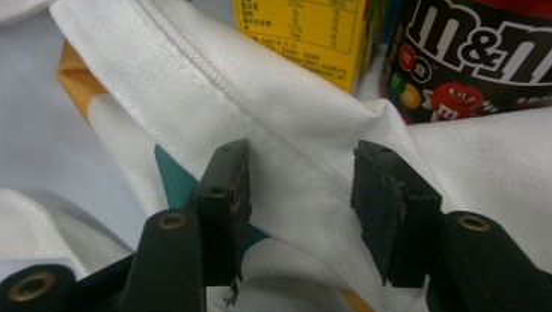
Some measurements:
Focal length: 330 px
In this picture, how far from the camera is the carton located at (305,18)? Reply in plain English.
From the viewpoint of this photo, the carton located at (305,18) is 10.6 centimetres away.
Is the tub located at (493,41) less than 5 centimetres away from where the picture was taken?
nope
Tell me the distance between the tub located at (493,41) and the carton located at (305,18). Reply in plain English.
The tub located at (493,41) and the carton located at (305,18) are 5.4 centimetres apart.
